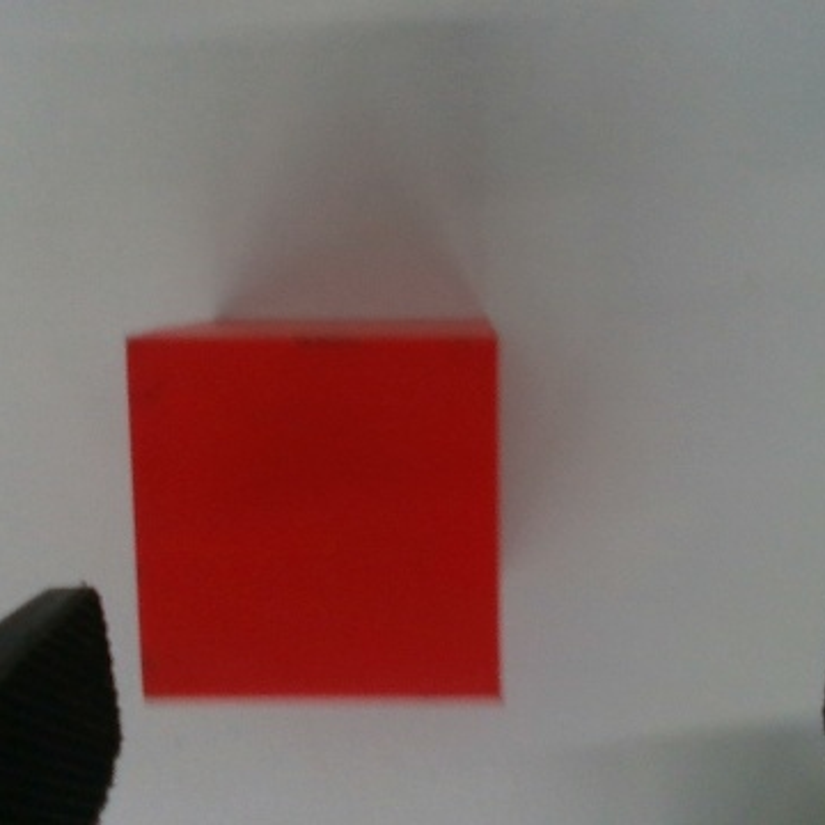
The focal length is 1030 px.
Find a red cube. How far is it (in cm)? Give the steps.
Location: (315, 422)
Endpoints: (136, 508), (496, 508)
Size in pixels = 496 - 136 = 360 px
True size: about 4.6 cm
Depth = focal length * true size / size in pixels = 1030 * 4.6 / 360 = 13.2 cm
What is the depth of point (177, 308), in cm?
18.1
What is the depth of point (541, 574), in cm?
18.1
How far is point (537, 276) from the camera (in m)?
0.177
